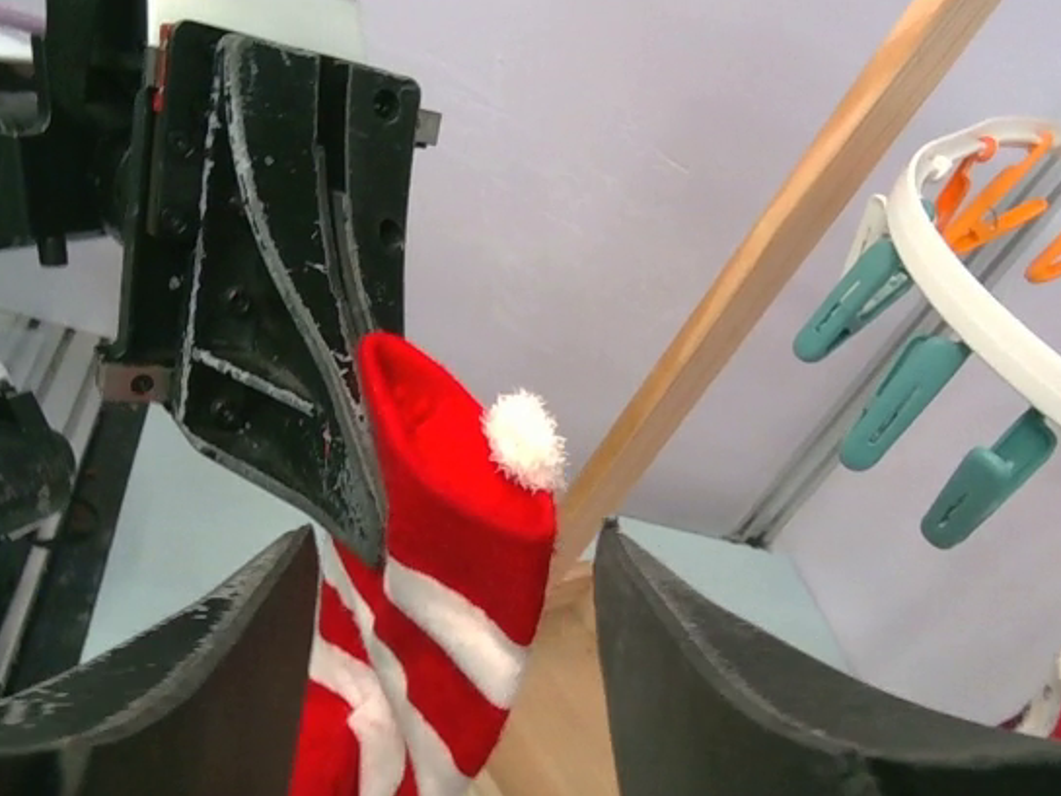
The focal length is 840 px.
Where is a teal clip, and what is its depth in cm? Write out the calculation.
Location: (997, 468)
Endpoints: (926, 538), (1044, 420)
Apparent size = sqrt((1044 - 926)^2 + (538 - 420)^2) = 167 px
Real size: about 5.6 cm
Depth = focal length * real size / apparent size = 840 * 5.6 / 167 = 28.2 cm
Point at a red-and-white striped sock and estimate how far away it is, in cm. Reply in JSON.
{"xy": [429, 617], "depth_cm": 15.0}
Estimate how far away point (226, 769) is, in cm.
9.7
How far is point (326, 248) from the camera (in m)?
0.194
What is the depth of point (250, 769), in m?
0.107
